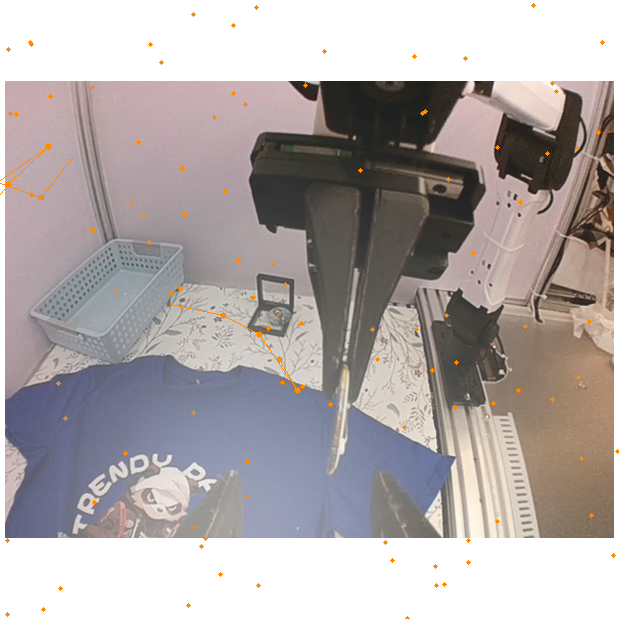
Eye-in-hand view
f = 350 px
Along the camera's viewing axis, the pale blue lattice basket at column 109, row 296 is 682 mm out.
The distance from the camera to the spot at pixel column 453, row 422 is 488 mm.
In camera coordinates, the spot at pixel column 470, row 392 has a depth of 519 mm.
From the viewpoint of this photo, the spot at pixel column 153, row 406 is 479 mm away.
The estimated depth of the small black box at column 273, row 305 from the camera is 665 mm.
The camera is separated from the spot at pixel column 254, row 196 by 140 mm.
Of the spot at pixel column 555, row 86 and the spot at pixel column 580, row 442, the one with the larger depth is the spot at pixel column 580, row 442.
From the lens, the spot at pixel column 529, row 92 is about 238 mm away.
